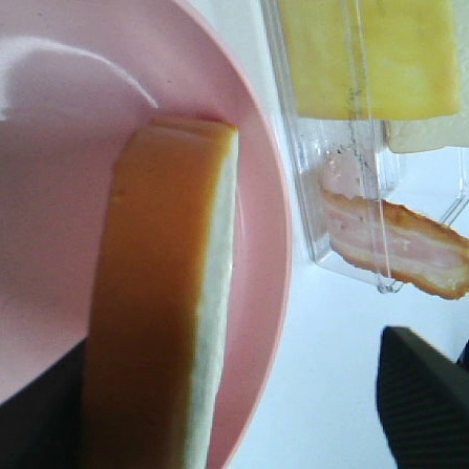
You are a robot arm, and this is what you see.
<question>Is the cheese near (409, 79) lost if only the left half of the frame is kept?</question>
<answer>Yes</answer>
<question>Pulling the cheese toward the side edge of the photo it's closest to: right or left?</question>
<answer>Right</answer>
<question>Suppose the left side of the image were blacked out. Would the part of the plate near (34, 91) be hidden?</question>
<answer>Yes</answer>
